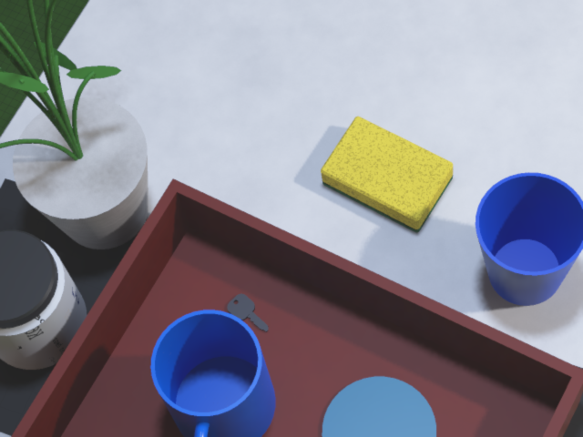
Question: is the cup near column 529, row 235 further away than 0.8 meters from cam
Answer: Yes

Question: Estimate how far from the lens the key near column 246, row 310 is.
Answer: 1.28 meters

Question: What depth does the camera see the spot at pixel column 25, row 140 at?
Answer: 1.18 meters

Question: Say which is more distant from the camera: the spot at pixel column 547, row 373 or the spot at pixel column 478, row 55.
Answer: The spot at pixel column 478, row 55

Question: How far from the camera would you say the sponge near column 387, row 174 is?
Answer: 1.29 meters

